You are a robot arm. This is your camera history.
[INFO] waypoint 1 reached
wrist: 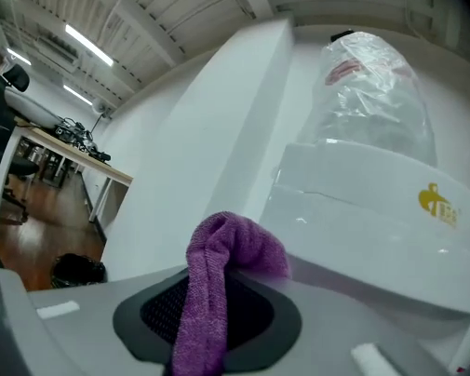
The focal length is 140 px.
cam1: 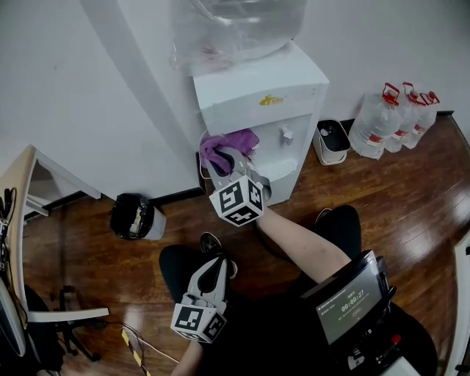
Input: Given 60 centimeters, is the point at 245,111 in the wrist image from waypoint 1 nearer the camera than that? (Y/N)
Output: Y
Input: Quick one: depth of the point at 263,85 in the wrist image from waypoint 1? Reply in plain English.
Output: 47.8 centimeters.
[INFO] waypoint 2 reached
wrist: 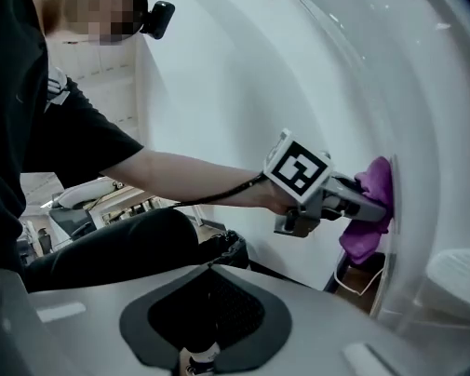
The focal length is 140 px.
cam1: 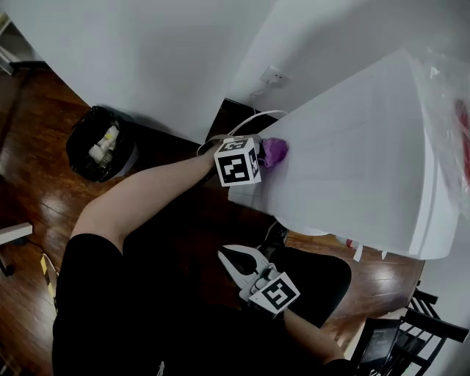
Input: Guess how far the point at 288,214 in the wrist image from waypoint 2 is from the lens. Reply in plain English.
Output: About 22.8 centimeters.
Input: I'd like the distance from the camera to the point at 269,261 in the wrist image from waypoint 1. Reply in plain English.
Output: 10.0 centimeters, roughly.
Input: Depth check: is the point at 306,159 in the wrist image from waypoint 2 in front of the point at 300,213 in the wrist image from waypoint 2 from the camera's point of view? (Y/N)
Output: Y
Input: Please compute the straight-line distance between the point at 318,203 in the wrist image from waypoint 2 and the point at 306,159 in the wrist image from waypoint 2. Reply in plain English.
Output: Roughly 6.9 centimeters.
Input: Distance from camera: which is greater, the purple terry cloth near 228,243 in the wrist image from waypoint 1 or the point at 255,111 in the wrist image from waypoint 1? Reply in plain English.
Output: The point at 255,111 in the wrist image from waypoint 1 is deeper.
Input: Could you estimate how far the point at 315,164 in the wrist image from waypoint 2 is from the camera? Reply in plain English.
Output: Roughly 15.9 centimeters from the viewpoint.
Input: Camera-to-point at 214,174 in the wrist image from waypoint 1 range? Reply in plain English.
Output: The point at 214,174 in the wrist image from waypoint 1 sits about 38.6 centimeters away.
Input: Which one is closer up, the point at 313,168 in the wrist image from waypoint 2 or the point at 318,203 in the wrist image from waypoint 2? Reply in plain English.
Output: Closer: the point at 313,168 in the wrist image from waypoint 2
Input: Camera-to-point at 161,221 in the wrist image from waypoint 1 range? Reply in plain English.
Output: It's 39.8 centimeters away.
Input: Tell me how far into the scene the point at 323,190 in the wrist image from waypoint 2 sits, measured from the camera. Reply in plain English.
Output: Depth: 18.2 centimeters.
